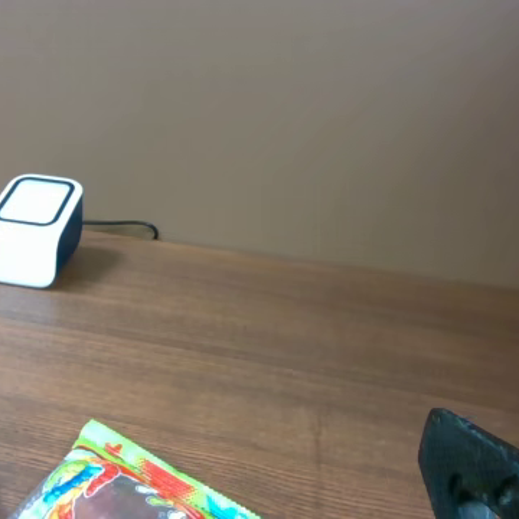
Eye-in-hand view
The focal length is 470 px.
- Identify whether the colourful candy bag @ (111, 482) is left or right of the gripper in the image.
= left
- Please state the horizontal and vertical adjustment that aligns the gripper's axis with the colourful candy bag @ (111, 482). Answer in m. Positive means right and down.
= -0.046, 0.142
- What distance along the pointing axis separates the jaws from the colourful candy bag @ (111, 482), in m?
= 0.105
